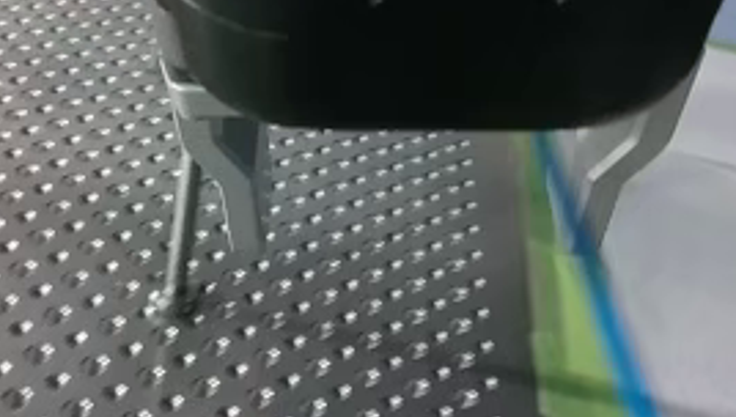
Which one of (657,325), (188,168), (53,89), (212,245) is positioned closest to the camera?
(188,168)

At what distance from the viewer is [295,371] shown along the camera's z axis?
32.1 centimetres

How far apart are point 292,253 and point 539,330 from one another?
0.116 m

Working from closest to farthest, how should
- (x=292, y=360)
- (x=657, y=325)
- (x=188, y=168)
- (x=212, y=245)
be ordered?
(x=188, y=168)
(x=292, y=360)
(x=212, y=245)
(x=657, y=325)

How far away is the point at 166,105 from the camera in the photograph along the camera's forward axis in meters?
0.442

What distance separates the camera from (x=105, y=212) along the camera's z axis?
36.5cm

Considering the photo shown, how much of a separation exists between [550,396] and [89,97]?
10.71 inches

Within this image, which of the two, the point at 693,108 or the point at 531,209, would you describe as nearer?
the point at 531,209

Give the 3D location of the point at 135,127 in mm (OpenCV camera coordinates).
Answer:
(-117, -41, 419)

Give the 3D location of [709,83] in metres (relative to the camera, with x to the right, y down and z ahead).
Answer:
(0.268, -0.098, 0.659)

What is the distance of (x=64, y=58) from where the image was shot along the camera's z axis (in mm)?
454

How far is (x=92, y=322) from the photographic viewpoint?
31.6 cm

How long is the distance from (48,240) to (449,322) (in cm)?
17.4

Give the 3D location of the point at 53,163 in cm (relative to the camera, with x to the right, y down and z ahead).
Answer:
(-14.6, -2.1, 38.4)

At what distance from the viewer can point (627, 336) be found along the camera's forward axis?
38.8 centimetres

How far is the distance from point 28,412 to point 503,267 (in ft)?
0.726

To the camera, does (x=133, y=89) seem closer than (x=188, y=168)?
No

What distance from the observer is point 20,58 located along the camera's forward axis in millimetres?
442

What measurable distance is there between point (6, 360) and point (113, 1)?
290mm

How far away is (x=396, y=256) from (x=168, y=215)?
10.6 centimetres

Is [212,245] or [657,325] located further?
[657,325]

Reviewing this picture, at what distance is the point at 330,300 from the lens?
14.20 inches

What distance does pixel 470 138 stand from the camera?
49.2 centimetres
